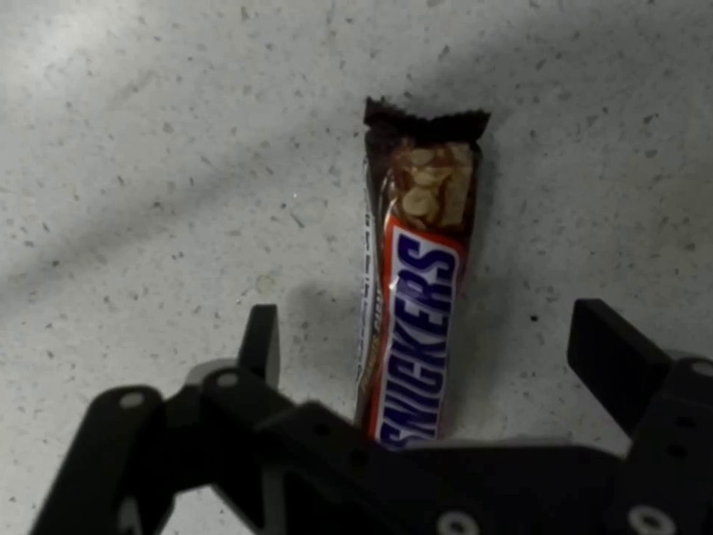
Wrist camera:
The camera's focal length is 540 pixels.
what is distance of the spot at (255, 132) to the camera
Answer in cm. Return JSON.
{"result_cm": 16.1}
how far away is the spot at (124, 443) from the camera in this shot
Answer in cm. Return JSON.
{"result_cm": 9.1}
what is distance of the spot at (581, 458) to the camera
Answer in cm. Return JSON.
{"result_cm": 9.2}
